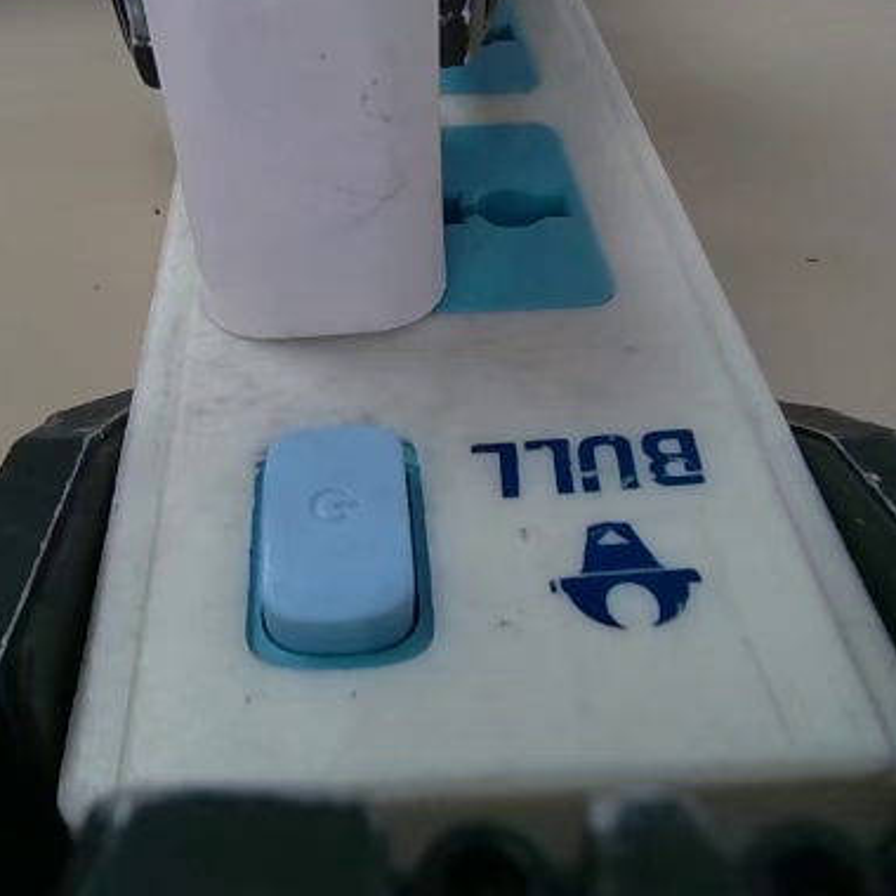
the blue switch at pixel (336, 564)_width (centimetres) ... 1.1
the blue switch at pixel (336, 564) observed depth (centimetres) ... 6.4
